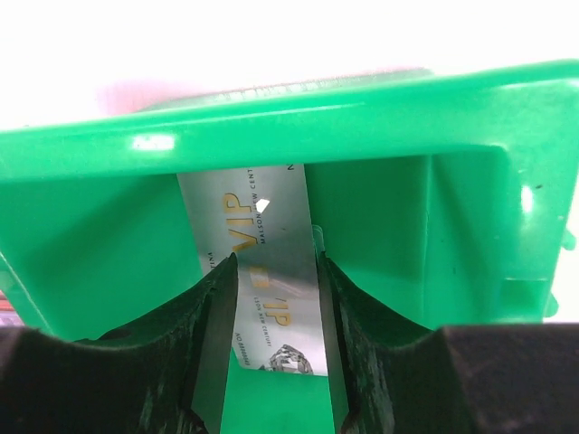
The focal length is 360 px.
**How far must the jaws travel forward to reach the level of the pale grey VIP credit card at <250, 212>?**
1.7 centimetres along the approach axis.

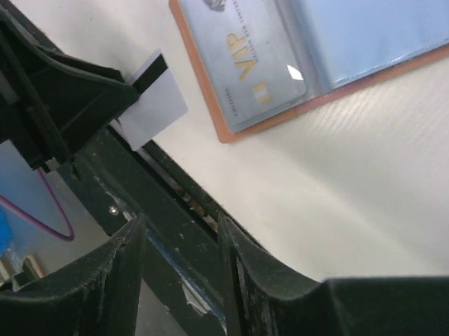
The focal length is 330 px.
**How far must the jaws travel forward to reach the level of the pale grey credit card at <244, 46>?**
9.6 centimetres along the approach axis.

